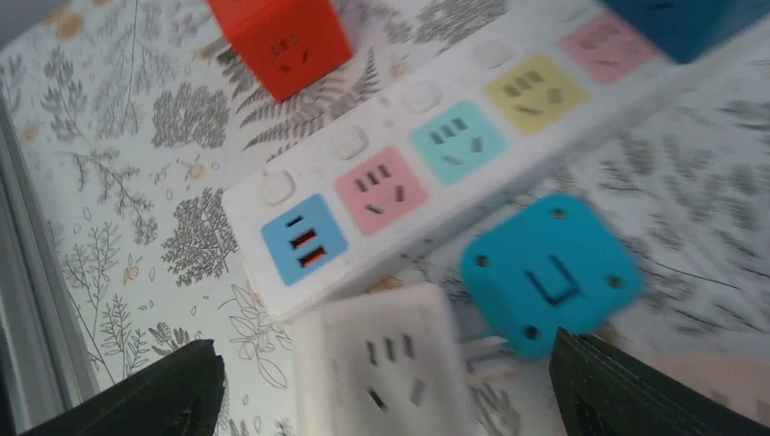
Starting from the centre of the picture, which direction leads toward the small blue block seen at <545, 271>, right or left? Answer: right
Moving your eyes upward from the bottom of the picture, which do you hit first: the small blue block seen at <545, 271> or the white block seen at <381, 364>? Answer: the white block
From the camera's angle, does the small blue block seen at <545, 271> head right if it's pushed away from the white block seen at <381, 364>? Answer: yes
